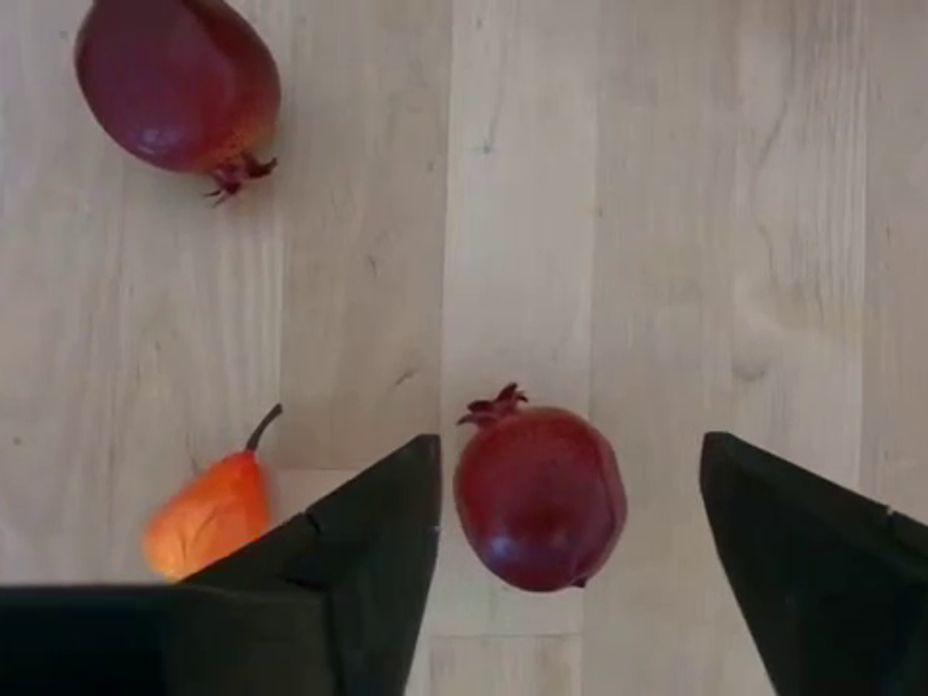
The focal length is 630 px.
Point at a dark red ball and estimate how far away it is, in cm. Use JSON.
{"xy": [540, 495], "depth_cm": 15.6}
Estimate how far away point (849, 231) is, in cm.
21.0
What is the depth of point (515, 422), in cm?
17.0
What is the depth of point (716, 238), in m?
0.20
